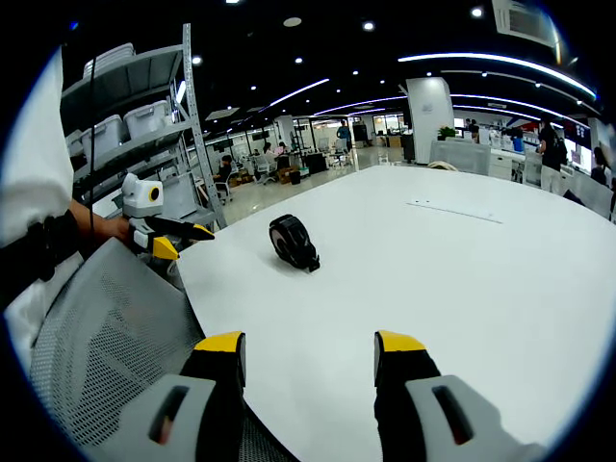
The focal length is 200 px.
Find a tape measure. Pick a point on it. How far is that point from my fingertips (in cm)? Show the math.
Where the fingertips would meet: pixel (316, 331), depth: about 12.5 cm
Tape measure: pixel (295, 242), depth: about 33.6 cm
Ahead = object depth - fingertip depth = 33.6 - 12.5 = 21.1 cm
Right of the fingertips: about -3.0 cm
Down from the fingertips: about -5.6 cm
Straight-line distance = sqrt(ahead^2 + right^2 + down^2) = sqrt(21.1^2 + (-3.0)^2 + (-5.6)^2) = 22.0 cm
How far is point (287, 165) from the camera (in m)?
4.752
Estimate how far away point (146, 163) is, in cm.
161.7
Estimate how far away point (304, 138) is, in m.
5.322
